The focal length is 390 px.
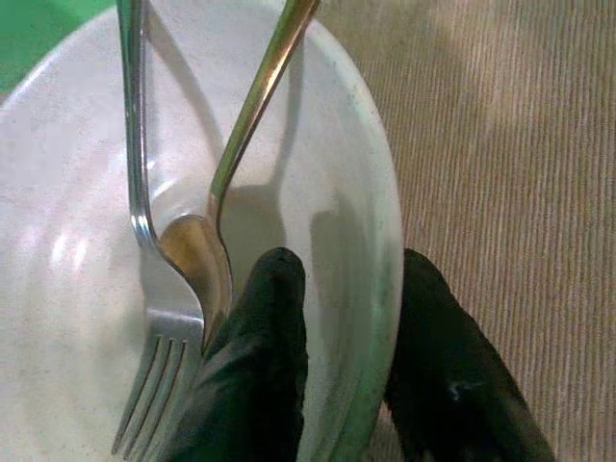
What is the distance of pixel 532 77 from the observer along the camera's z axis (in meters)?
0.12

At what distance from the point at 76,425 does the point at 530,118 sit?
17.5 cm

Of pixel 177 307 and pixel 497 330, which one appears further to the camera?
pixel 177 307

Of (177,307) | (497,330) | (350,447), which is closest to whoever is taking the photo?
(350,447)

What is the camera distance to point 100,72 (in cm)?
13.4

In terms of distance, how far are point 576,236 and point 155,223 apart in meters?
0.14

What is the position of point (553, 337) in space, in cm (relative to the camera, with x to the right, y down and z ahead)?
(6.3, 2.9, 10.0)

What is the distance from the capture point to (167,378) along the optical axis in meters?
0.13

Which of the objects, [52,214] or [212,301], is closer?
[212,301]

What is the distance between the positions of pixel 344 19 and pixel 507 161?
0.289ft

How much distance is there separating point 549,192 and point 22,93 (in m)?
0.17

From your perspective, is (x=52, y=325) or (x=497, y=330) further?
(x=52, y=325)

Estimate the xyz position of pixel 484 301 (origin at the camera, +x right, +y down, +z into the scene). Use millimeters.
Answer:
(50, 21, 110)

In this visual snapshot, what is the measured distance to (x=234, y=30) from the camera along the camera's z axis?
11.1 centimetres

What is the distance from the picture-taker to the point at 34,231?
14.5cm

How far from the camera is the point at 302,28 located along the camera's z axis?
84mm

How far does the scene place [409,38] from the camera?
144 mm

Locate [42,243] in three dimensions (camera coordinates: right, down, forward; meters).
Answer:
(-0.100, 0.007, 0.147)

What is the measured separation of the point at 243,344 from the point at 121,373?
9.7 centimetres

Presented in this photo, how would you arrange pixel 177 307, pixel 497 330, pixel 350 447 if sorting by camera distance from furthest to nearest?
pixel 177 307, pixel 497 330, pixel 350 447

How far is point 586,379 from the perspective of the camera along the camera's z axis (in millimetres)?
94

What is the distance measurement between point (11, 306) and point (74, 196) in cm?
4.4

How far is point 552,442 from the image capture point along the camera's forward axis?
0.10 meters
